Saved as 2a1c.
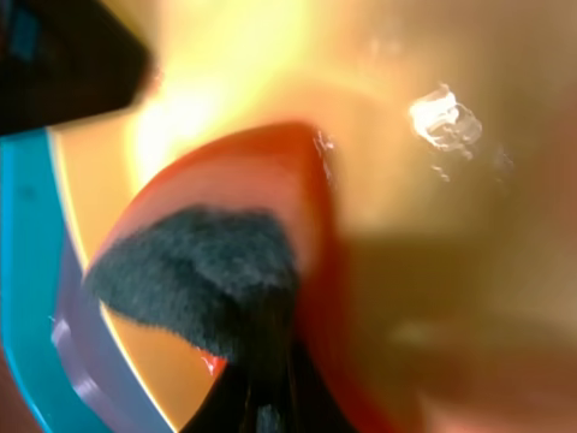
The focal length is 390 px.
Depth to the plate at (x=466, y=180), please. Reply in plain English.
The estimated depth of the plate at (x=466, y=180) from the camera is 69 millimetres.
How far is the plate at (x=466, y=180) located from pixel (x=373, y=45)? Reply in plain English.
The plate at (x=466, y=180) and pixel (x=373, y=45) are 29 millimetres apart.
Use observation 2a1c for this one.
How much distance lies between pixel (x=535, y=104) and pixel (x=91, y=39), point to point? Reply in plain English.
Measured point to point, pixel (x=535, y=104) and pixel (x=91, y=39) are 82 millimetres apart.
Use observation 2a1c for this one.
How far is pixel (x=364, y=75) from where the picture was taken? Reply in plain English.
The camera sees pixel (x=364, y=75) at a depth of 72 millimetres.
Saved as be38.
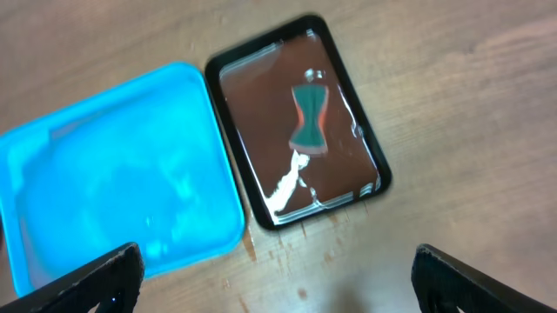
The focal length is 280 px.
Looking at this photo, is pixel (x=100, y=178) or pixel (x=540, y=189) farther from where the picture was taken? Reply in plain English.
For pixel (x=100, y=178) versus pixel (x=540, y=189), the deeper object is pixel (x=100, y=178).
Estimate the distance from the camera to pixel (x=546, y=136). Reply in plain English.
In camera coordinates, pixel (x=546, y=136) has a depth of 359 millimetres.
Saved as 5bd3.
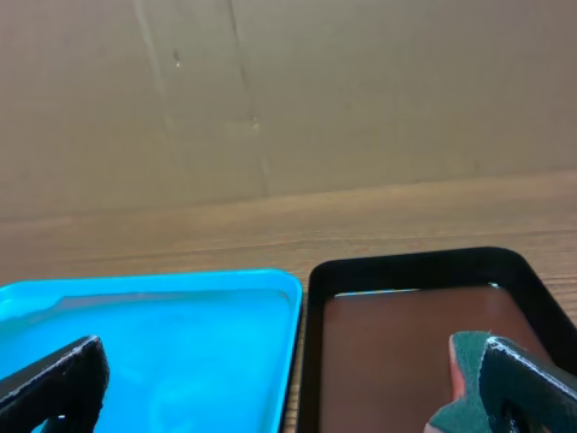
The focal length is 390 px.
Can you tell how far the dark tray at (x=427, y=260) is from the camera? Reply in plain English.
The camera is separated from the dark tray at (x=427, y=260) by 364 millimetres.
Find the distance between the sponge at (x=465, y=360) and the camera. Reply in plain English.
The sponge at (x=465, y=360) lies at roughly 280 millimetres from the camera.
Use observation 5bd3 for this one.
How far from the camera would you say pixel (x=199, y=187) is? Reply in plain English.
Judging by eye, pixel (x=199, y=187) is 675 millimetres from the camera.
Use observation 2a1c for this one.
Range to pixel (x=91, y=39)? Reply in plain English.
Seen from the camera, pixel (x=91, y=39) lies at a depth of 76 millimetres.
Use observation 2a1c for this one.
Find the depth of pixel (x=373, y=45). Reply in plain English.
The distance from the camera to pixel (x=373, y=45) is 69 millimetres.
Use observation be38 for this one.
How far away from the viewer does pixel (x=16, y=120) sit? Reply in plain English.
Along the camera's viewing axis, pixel (x=16, y=120) is 516 millimetres out.
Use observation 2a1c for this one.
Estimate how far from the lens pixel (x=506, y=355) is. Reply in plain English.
Along the camera's viewing axis, pixel (x=506, y=355) is 77 millimetres out.
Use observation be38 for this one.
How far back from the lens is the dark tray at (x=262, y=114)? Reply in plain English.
The depth of the dark tray at (x=262, y=114) is 430 millimetres.
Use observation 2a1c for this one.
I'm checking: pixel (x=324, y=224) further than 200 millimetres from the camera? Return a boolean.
false
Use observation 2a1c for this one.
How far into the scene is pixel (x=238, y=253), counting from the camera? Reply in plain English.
The scene depth at pixel (x=238, y=253) is 79 millimetres.
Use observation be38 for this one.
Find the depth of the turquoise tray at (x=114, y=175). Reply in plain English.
Judging by eye, the turquoise tray at (x=114, y=175) is 467 millimetres from the camera.
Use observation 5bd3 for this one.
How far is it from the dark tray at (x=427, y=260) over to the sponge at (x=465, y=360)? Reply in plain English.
Straight-line distance, the dark tray at (x=427, y=260) to the sponge at (x=465, y=360): 105 millimetres.
